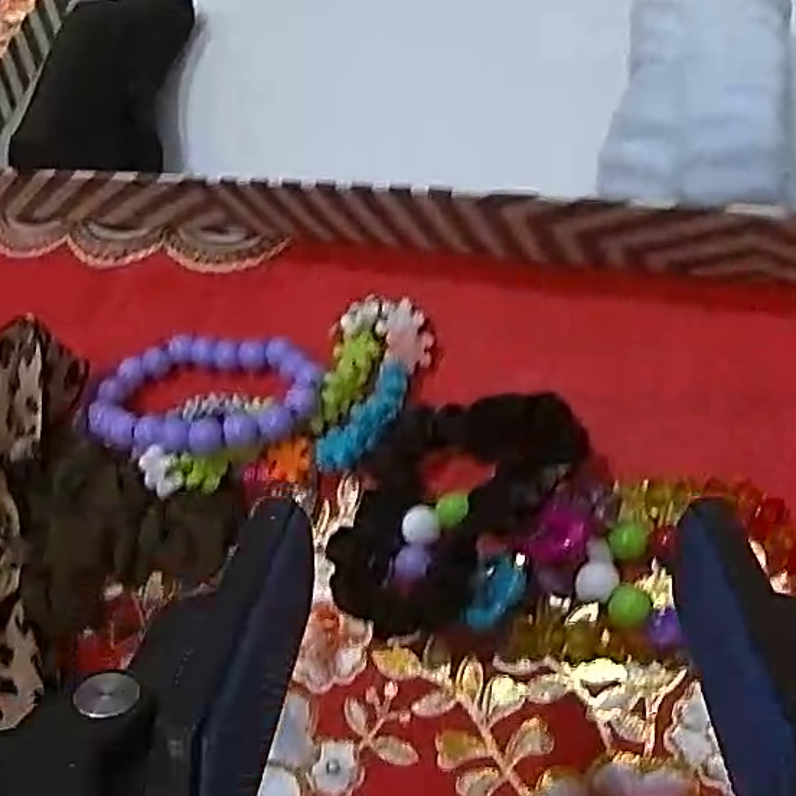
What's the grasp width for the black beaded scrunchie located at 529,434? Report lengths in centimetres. 6.7 centimetres
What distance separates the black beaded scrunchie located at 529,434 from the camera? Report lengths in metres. 0.207 metres
